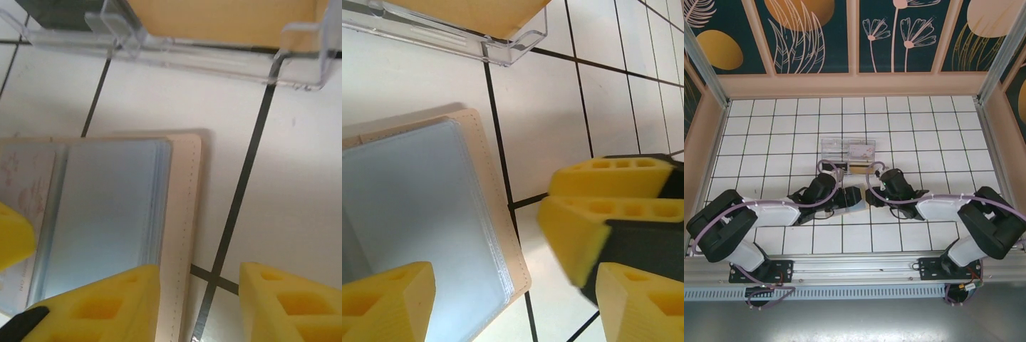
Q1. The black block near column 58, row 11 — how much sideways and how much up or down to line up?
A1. 8.3 cm left; 8.5 cm up

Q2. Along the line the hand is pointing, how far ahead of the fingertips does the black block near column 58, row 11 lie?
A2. 12.5 cm

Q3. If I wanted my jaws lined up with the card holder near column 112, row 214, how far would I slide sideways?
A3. 4.1 cm left

